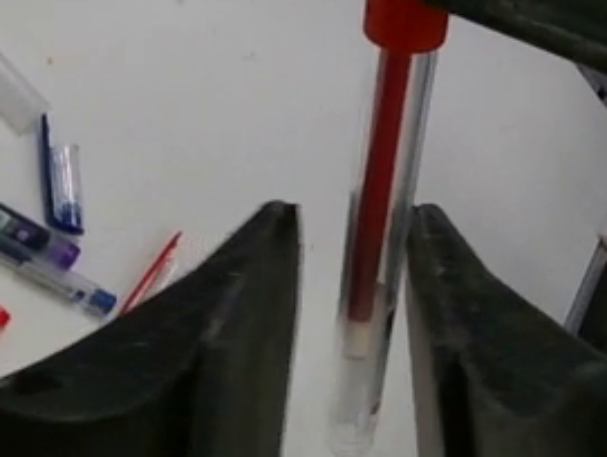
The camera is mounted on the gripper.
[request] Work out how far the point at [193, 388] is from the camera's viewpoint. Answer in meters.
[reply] From where the picture was taken, the point at [193, 388] is about 0.082 m away.
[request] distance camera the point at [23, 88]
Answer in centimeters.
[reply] The camera is separated from the point at [23, 88] by 34.7 cm.
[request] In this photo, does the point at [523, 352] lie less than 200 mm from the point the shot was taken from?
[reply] Yes
